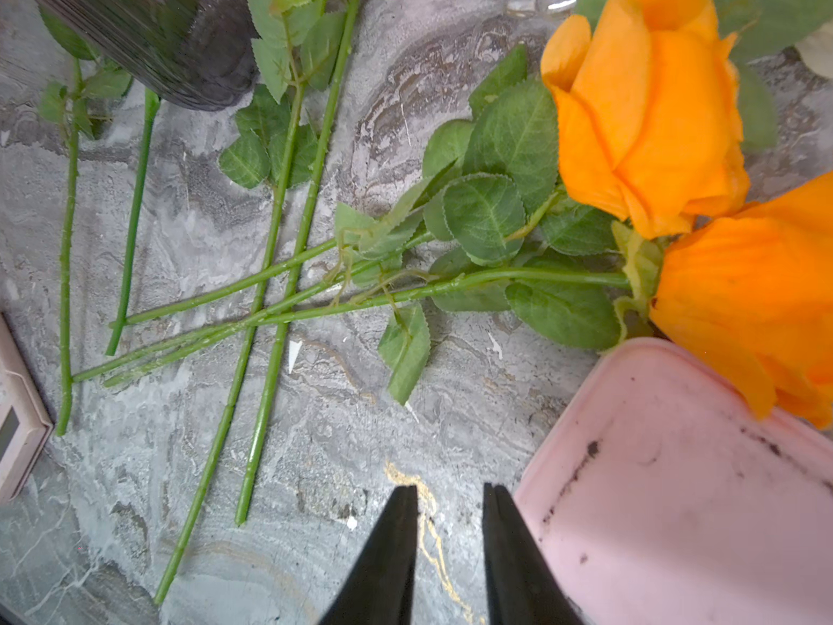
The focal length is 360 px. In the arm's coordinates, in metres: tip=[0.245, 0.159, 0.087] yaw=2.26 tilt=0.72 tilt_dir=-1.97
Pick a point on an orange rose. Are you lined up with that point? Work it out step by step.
Orange rose: pixel (643, 82)
Spot straight below the gripper: (518, 442)
Error right in the picture ≈ 0.051 m
Error up in the picture ≈ 0.103 m
Picture right, in the arm's axes = (cos(yaw), sin(yaw)) = (cos(2.26), sin(2.26)) = (-0.636, 0.772)
Picture up, in the arm's axes = (-sin(yaw), cos(yaw)) = (-0.772, -0.636)
Move = error right * picture right + error up * picture up = 0.051 * (-0.636, 0.772) + 0.103 * (-0.772, -0.636) = (-0.112, -0.026) m
New position = tip + move = (0.245, 0.159) + (-0.112, -0.026) = (0.133, 0.133) m
Length of the move = sqrt((-0.112)^2 + (-0.026)^2) = 0.115 m
Lined up (within 0.02 m)? 0.115 >= 0.02, so no
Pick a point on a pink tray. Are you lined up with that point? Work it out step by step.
Pink tray: pixel (696, 514)
Spot straight below the gripper: (518, 442)
Error right in the picture ≈ 0.064 m
Error up in the picture ≈ -0.009 m
Picture right, in the arm's axes = (cos(yaw), sin(yaw)) = (cos(2.26), sin(2.26)) = (-0.636, 0.772)
Picture up, in the arm's axes = (-sin(yaw), cos(yaw)) = (-0.772, -0.636)
Move = error right * picture right + error up * picture up = 0.064 * (-0.636, 0.772) + (-0.009) * (-0.772, -0.636) = (-0.034, 0.055) m
New position = tip + move = (0.245, 0.159) + (-0.034, 0.055) = (0.211, 0.214) m
Length of the move = sqrt((-0.034)^2 + 0.055^2) = 0.065 m
Lined up (within 0.02 m)? 0.065 >= 0.02, so no
